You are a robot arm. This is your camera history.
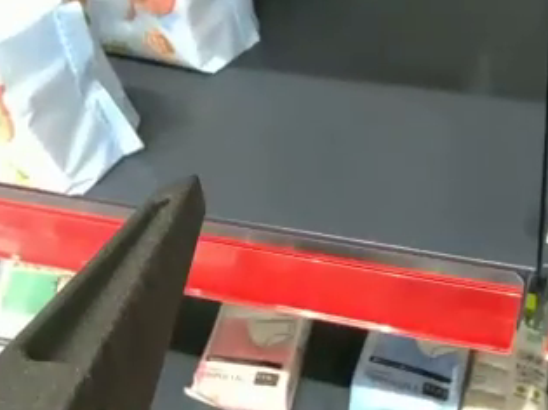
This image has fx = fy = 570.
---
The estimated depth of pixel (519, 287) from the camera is 24.4 centimeters.
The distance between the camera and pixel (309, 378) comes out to 65.6 centimeters.
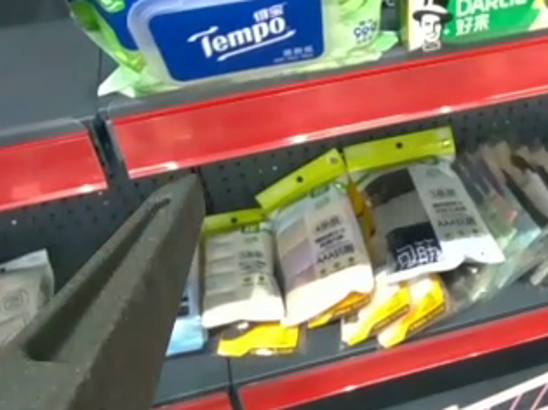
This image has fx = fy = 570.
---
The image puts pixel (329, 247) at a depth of 67.9 centimeters.
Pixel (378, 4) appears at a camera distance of 31.8 centimeters.
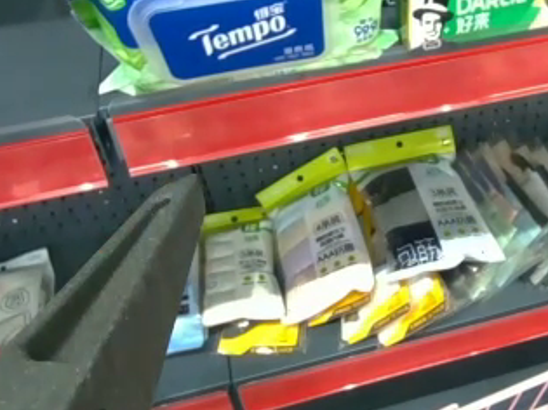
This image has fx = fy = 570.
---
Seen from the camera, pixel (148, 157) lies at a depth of 37.4 centimeters.
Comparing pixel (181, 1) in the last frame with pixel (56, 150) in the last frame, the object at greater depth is pixel (56, 150) in the last frame.
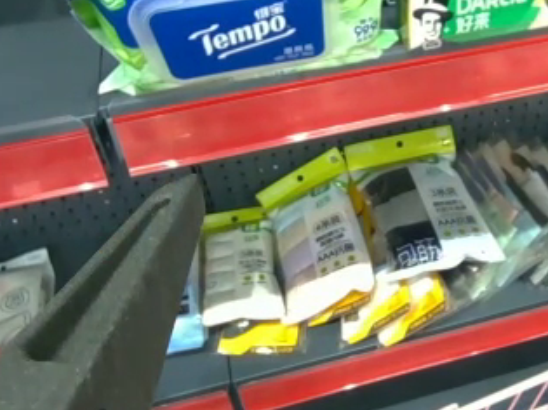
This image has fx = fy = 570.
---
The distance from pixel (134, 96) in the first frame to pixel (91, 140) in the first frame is 7.4 centimeters.
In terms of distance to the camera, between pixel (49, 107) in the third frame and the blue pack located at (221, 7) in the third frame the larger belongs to pixel (49, 107) in the third frame.
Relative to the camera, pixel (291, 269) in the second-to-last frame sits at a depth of 70.1 centimeters.
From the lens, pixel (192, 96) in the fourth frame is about 36.1 centimeters away.
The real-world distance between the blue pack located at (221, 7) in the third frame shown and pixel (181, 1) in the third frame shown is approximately 2.0 centimeters.
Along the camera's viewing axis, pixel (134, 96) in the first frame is 39.0 centimeters out.
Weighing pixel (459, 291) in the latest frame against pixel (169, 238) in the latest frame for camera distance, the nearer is pixel (169, 238) in the latest frame.
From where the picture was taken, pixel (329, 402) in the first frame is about 63.4 centimeters away.
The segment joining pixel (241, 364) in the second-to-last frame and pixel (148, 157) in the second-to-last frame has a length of 38.2 centimeters.
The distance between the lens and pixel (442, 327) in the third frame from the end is 63.9 centimeters.
